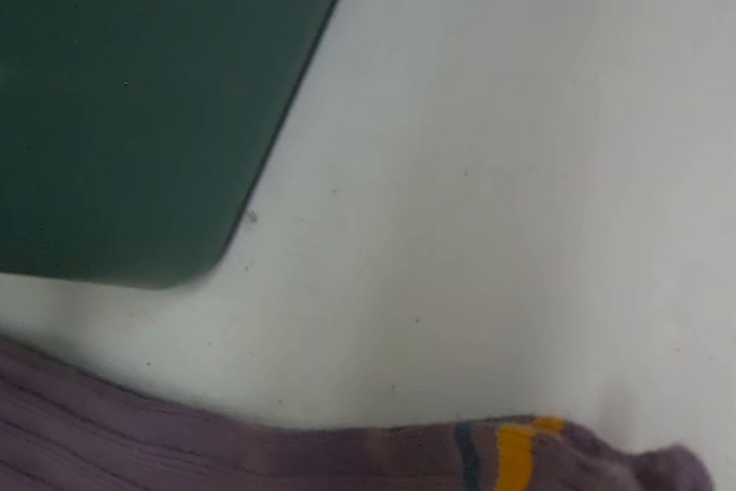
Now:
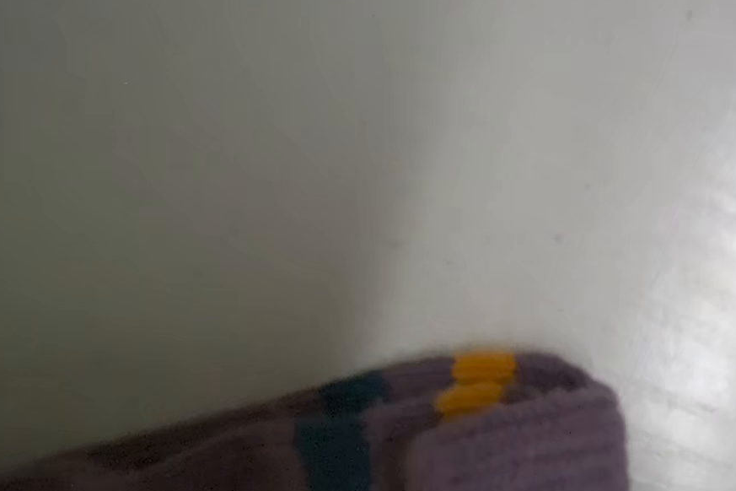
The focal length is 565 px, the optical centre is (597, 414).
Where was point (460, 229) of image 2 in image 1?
[717, 337]
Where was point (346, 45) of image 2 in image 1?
[650, 242]
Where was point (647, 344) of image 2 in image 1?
out of view
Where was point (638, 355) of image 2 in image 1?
out of view
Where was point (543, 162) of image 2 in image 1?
out of view
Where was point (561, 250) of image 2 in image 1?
out of view
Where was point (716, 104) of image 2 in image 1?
out of view
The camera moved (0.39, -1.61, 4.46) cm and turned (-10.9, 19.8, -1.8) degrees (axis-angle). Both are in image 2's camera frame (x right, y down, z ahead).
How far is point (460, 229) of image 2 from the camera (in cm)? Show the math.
Match in image 1: (717, 337)
Lens distortion: small, but non-square pixels can throw off triangulation
Estimated depth: about 8.5 cm
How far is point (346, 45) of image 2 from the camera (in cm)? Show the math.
Match in image 1: (650, 242)
Lens distortion: small, but non-square pixels can throw off triangulation
Estimated depth: about 7.8 cm
